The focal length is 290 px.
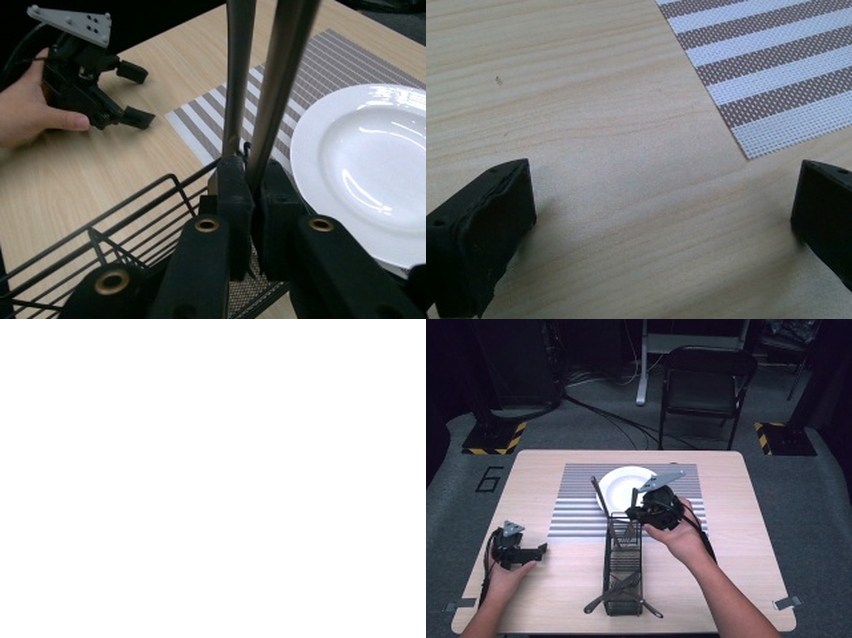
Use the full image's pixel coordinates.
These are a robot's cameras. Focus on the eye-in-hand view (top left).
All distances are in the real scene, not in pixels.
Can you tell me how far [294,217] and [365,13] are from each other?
178.0 cm

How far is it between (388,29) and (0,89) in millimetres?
538

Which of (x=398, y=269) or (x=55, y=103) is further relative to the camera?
(x=55, y=103)

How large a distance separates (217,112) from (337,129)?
5.90 inches

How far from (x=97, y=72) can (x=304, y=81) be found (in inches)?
10.60

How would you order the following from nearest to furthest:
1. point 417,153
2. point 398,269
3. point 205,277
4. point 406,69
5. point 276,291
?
point 205,277 < point 276,291 < point 398,269 < point 417,153 < point 406,69

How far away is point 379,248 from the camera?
23.6 cm

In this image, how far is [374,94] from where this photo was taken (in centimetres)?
32.6

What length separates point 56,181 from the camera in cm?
34.9

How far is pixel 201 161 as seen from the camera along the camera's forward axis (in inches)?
13.48

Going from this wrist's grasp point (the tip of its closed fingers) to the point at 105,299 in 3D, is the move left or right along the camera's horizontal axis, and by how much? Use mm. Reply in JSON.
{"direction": "left", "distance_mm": 32}

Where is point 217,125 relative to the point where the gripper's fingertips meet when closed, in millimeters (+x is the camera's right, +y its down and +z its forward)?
(-6, -50, 258)

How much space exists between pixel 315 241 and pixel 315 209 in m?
0.205

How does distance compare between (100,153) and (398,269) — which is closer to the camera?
(398,269)

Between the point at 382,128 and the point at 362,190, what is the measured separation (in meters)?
0.086

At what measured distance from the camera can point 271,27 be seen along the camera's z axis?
472 millimetres

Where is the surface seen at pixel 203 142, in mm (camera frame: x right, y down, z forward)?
(-12, -20, 358)

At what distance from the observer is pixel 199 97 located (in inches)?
15.79

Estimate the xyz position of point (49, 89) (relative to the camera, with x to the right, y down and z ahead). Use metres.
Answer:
(-0.187, -0.081, 0.336)

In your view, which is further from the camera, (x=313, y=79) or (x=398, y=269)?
(x=313, y=79)

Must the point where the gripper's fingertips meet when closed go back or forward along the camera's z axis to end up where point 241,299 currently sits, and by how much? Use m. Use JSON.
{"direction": "forward", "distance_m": 0.143}

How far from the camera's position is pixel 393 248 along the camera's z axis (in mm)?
236

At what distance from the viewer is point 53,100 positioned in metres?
0.352

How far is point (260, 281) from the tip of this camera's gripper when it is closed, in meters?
0.183

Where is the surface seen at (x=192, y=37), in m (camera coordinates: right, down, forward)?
(-0.034, -0.202, 0.480)

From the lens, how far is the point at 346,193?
0.954ft

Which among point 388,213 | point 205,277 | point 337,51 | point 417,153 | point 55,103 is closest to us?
point 205,277
